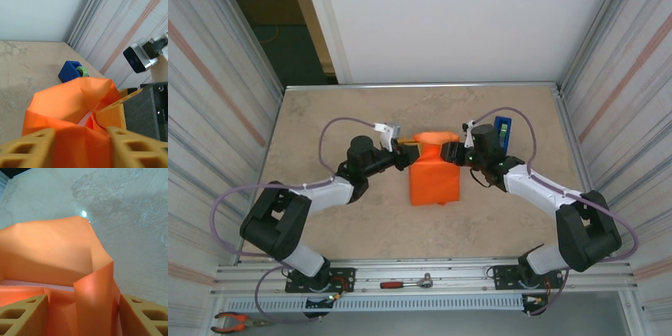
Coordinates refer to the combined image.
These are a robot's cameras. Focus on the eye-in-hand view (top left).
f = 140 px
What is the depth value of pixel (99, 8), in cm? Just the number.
68.5

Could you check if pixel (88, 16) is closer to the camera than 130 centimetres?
yep

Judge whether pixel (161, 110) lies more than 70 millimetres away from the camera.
yep

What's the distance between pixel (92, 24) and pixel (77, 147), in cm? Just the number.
73.1

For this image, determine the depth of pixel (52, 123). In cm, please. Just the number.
9.2

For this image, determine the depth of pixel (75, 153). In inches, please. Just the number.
3.4

